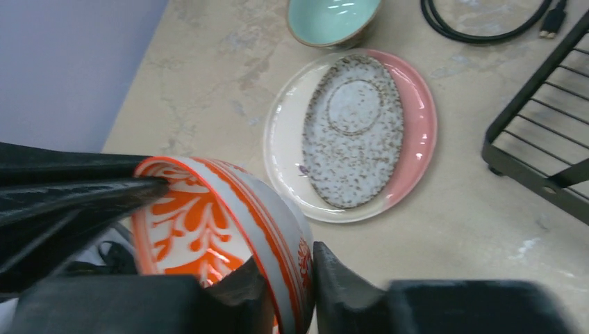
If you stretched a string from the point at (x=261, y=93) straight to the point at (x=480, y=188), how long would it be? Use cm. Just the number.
30.1
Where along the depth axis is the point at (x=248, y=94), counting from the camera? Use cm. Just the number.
44.5
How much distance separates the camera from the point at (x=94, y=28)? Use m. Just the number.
0.524
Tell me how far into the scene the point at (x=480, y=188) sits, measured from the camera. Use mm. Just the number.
288
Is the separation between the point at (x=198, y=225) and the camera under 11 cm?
no
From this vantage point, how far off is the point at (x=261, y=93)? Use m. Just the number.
0.434
